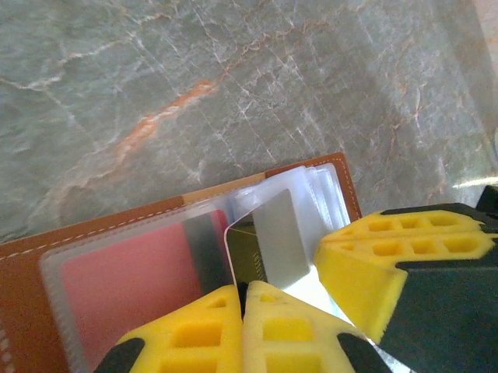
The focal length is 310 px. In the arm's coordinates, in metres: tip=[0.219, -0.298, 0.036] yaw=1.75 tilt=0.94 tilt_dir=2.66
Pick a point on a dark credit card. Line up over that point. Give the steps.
Dark credit card: pixel (254, 256)
Going straight down, the gripper lands at: (206, 294)
Gap right in the image ≈ 0.011 m
Gap up in the image ≈ 0.013 m
Image right, in the arm's axes = (cos(yaw), sin(yaw)) = (cos(1.75), sin(1.75)) = (-0.178, 0.984)
Image up, in the arm's axes = (-sin(yaw), cos(yaw)) = (-0.984, -0.178)
Move = gap right × image right + gap up × image up = 0.011 × (-0.178, 0.984) + 0.013 × (-0.984, -0.178) = (-0.015, 0.009) m
New position = tip + move = (0.219, -0.298) + (-0.015, 0.009) = (0.204, -0.289) m
Distance to move = √((-0.015)² + 0.009²) = 0.017 m
Lined up before the move (within 0.02 m)? 0.017 < 0.02, so yes
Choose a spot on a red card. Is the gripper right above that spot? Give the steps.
Red card: pixel (125, 288)
Going straight down, the gripper lands at: (206, 294)
Gap right in the image ≈ -0.031 m
Gap up in the image ≈ 0.004 m
Image right, in the arm's axes = (cos(yaw), sin(yaw)) = (cos(1.75), sin(1.75)) = (-0.178, 0.984)
Image up, in the arm's axes = (-sin(yaw), cos(yaw)) = (-0.984, -0.178)
Move = gap right × image right + gap up × image up = -0.031 × (-0.178, 0.984) + 0.004 × (-0.984, -0.178) = (0.002, -0.031) m
New position = tip + move = (0.219, -0.298) + (0.002, -0.031) = (0.221, -0.329) m
Distance to move = √(0.002² + (-0.031)²) = 0.031 m
Lined up (within 0.02 m)? 0.031 ≥ 0.02, so no
